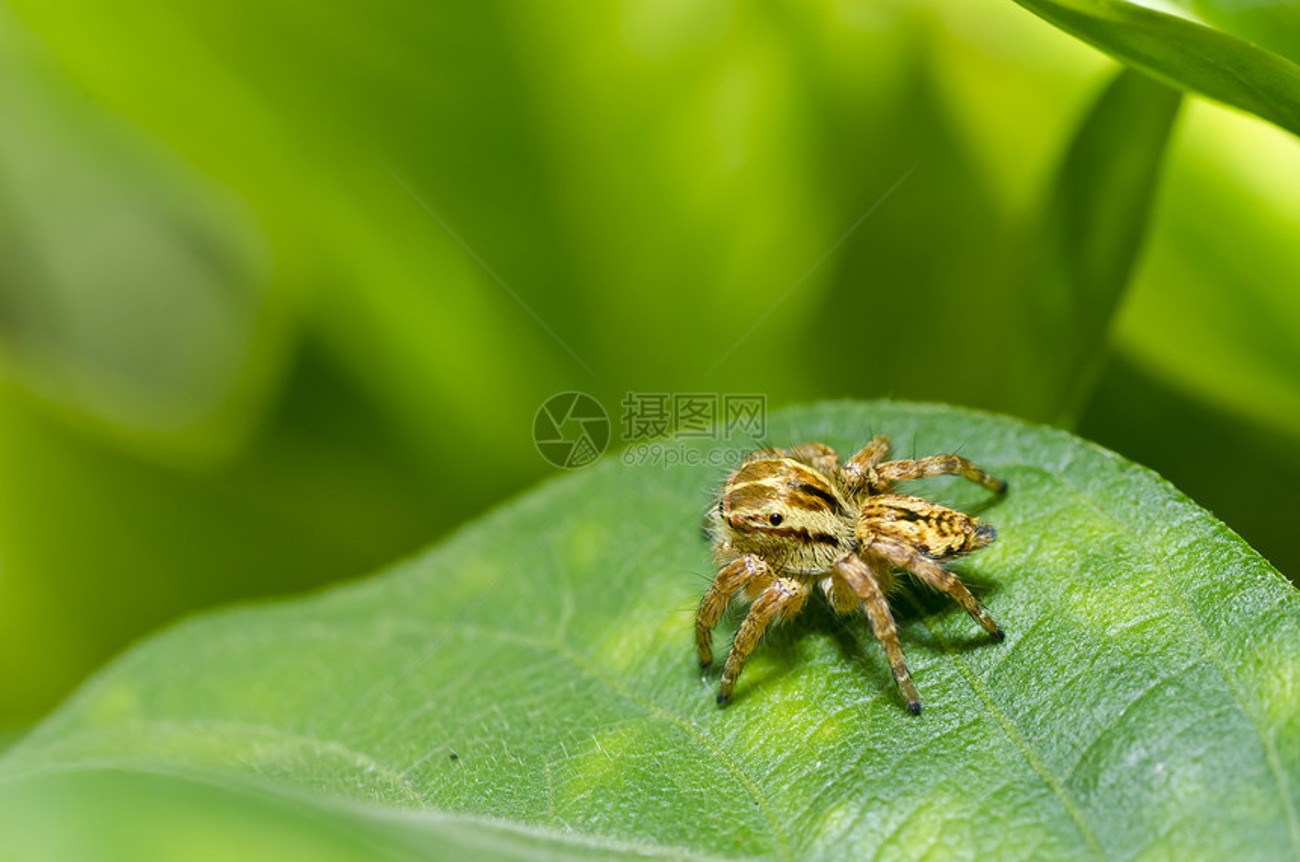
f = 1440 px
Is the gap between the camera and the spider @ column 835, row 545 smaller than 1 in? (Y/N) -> N
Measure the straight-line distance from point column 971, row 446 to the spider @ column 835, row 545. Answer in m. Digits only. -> 0.006
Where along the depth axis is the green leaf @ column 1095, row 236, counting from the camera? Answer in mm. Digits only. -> 58
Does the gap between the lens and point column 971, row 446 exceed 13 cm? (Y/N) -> N
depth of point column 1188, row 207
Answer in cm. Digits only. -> 5.7
